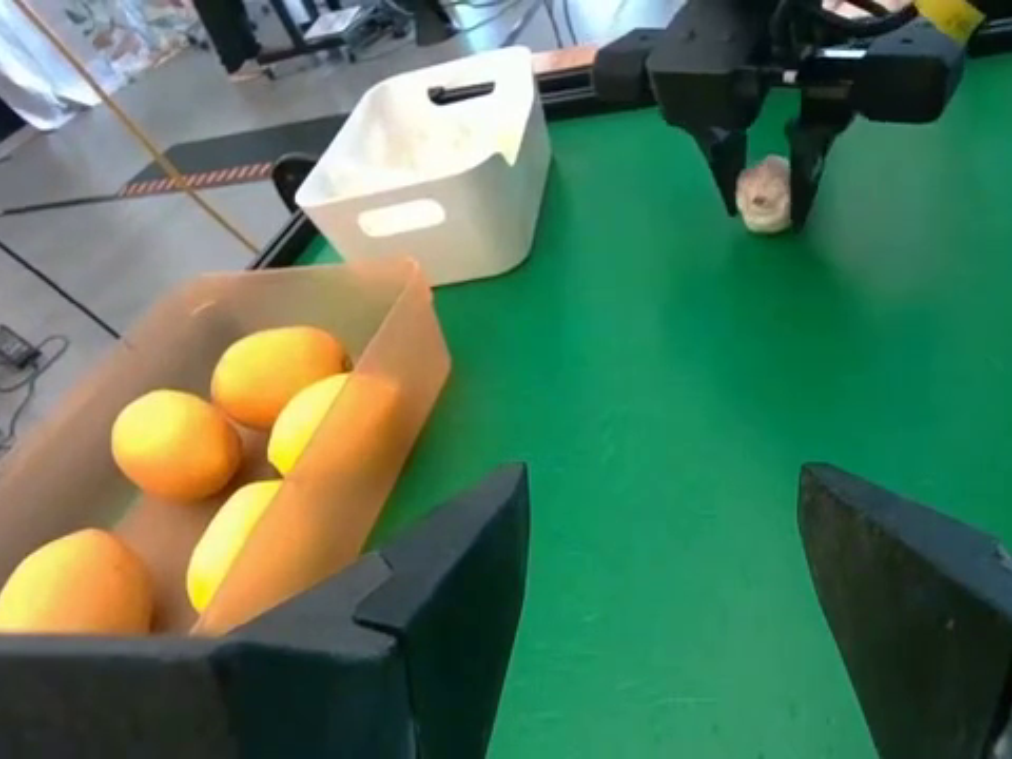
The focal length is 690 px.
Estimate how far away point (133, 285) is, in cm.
274.1
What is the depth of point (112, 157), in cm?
400.2
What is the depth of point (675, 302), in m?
0.397
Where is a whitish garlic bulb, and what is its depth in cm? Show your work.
Location: (764, 180)
Opposite edges: (763, 159), (763, 232)
Span in pixels = 232 - 159 = 73 px
Real span ≈ 4.2 cm
Distance = focal length · real span / span in pixels = 690 · 4.2 / 73 = 39.7 cm
